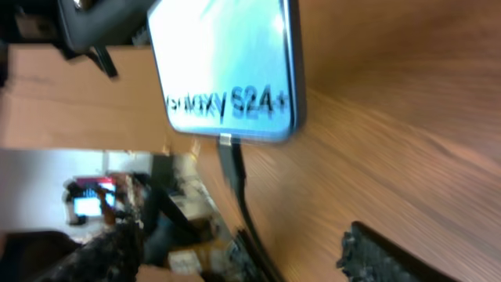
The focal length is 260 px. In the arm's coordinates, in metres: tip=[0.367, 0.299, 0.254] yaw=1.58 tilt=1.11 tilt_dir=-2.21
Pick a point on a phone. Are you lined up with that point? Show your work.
Phone: pixel (227, 41)
Going straight down, the gripper lands at: (489, 200)
Offset right in the picture: about 0.012 m, after correcting for the viewing angle (in raw pixels, the point is left of the landing spot)
Offset up in the picture: about 0.066 m
Picture right, in the arm's axes = (cos(yaw), sin(yaw)) = (cos(1.58), sin(1.58)) = (-0.009, 1.000)
Picture up, in the arm's axes = (-sin(yaw), cos(yaw)) = (-1.000, -0.009)
Move = offset right * picture right + offset up * picture up = 0.012 * (-0.009, 1.000) + 0.066 * (-1.000, -0.009) = (-0.066, 0.011) m
New position = tip + move = (0.367, 0.299) + (-0.066, 0.011) = (0.301, 0.310) m
Length of the move = sqrt((-0.066)^2 + 0.011^2) = 0.067 m
Lined up (within 0.02 m)? 0.067 >= 0.02, so no
